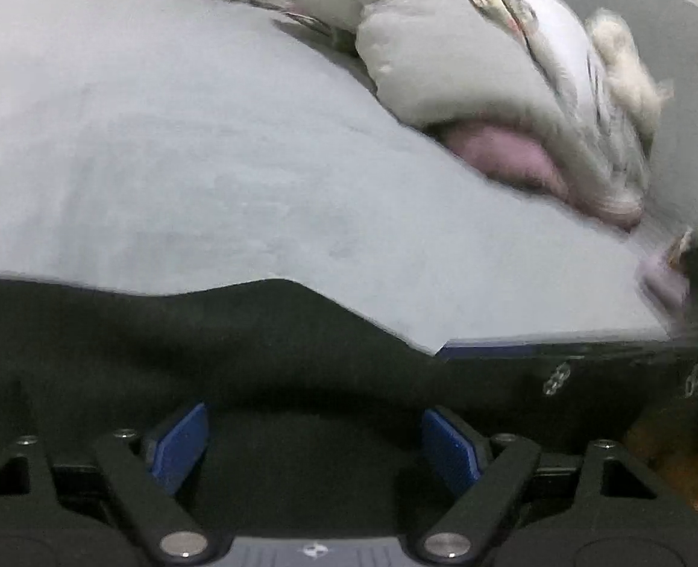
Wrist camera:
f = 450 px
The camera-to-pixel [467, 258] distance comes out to 376 millimetres.
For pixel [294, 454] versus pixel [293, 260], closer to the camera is pixel [294, 454].
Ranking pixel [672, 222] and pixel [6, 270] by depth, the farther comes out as pixel [672, 222].
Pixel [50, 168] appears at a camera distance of 242 millimetres.
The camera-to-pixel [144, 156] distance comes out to 295 millimetres.
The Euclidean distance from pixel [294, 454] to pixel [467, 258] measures 271 millimetres.
